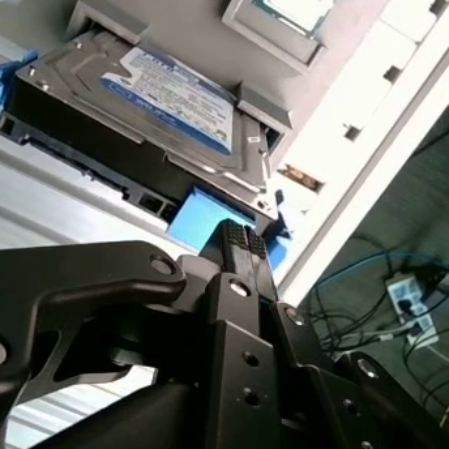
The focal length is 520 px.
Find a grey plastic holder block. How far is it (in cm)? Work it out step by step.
Location: (299, 51)
Endpoints: (229, 5), (315, 61)
Apparent span = sqrt((315 - 229)^2 + (61 - 5)^2) = 103 px
True span: about 5.5 cm
Distance = focal length * true span / apparent span = 520 * 5.5 / 103 = 27.8 cm
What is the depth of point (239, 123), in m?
0.25
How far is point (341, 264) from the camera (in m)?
1.32
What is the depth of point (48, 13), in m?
0.29
